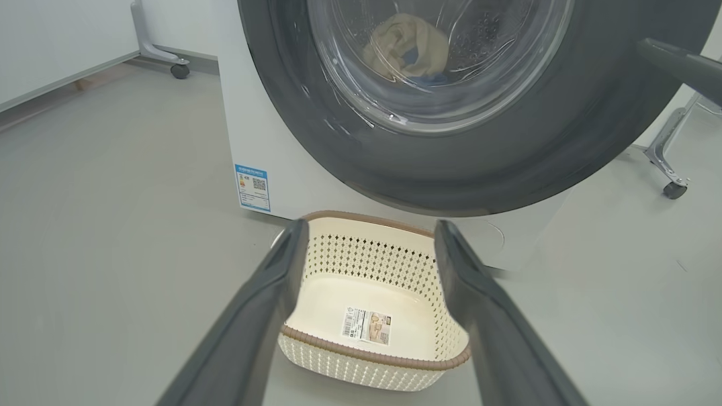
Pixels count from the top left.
1. Quick one: depth of the surface at column 157, row 378 in cm? Leave out the unit.
45.6
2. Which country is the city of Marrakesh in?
Marrakesh is in Morocco.
3. What distance separates the blue energy sticker at column 253, row 186 from the camera in cm? Leave out the unit.
63.6
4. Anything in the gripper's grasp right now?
No, the jaws are open and don't appear to be holding anything.
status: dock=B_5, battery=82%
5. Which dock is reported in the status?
B_5
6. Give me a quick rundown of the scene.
A white front-loading washing machine with a dark round door frame stands on a grey floor, with some light-coloured fabric visible inside the drum. A cream perforated basket with a brown rim sits on the floor in front of it. Caster-wheeled metal legs are visible on both sides in the background.
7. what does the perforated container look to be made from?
It looks like molded plastic.
8. Now find how far the surface at column 254, row 178 is from the blue energy sticker at column 253, row 186. Use cm. Leave out the unit.
2.4
